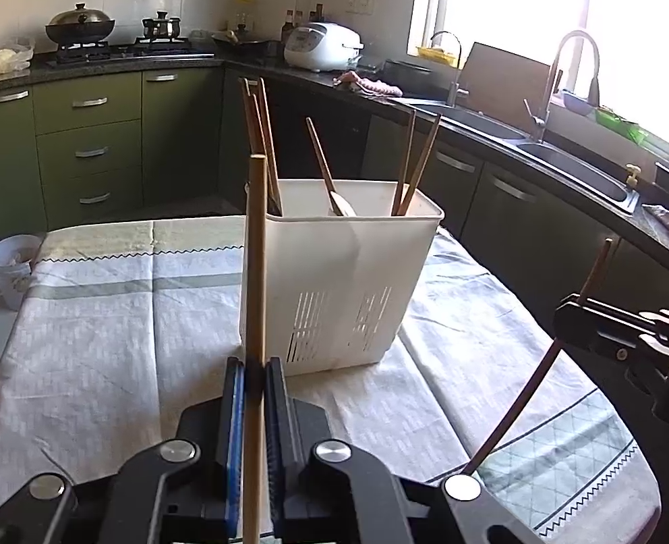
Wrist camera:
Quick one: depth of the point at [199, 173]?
1.91 metres
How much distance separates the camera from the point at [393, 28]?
1.64 metres
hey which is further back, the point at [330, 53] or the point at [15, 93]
the point at [330, 53]
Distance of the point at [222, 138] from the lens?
1.86 metres
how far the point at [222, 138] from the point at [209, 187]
0.28 metres
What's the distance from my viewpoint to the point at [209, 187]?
2.00 metres
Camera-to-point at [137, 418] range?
0.28 metres
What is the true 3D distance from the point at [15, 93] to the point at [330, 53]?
1.26 metres
